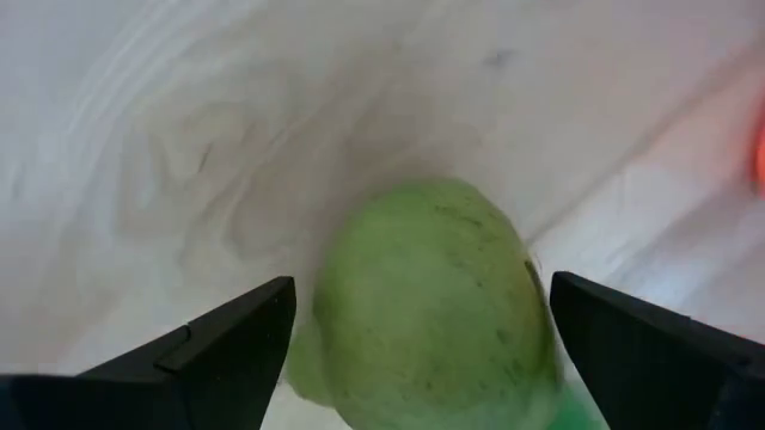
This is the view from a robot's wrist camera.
**Question:** Tell me how far the end effector's fingertips are from the green fruit located at column 430, row 314. Give it in centimetres. Return JSON.
**Answer:** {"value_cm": 1.4}

